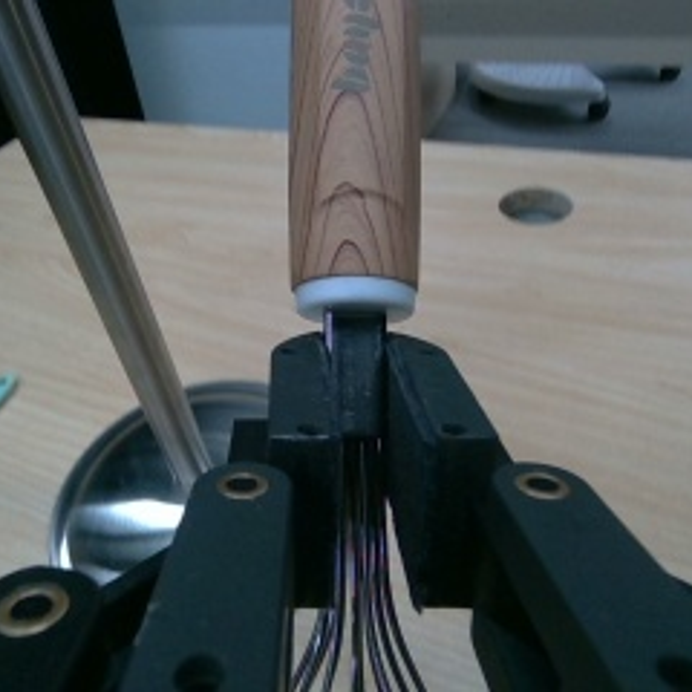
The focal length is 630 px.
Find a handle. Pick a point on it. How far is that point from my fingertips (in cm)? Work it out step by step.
Where the fingertips would meet: pixel (348, 382), depth: about 11.2 cm
Handle: pixel (356, 111), depth: about 10.5 cm
Forward = object depth - fingertip depth = 10.5 - 11.2 = -0.7 cm
Right of the fingertips: about 0.1 cm
Down from the fingertips: about -4.6 cm
Distance = sqrt(forward^2 + right^2 + down^2) = sqrt((-0.7)^2 + 0.1^2 + (-4.6)^2) = 4.7 cm
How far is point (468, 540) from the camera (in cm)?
7.8
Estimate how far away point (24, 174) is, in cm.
61.6
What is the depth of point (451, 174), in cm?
48.9
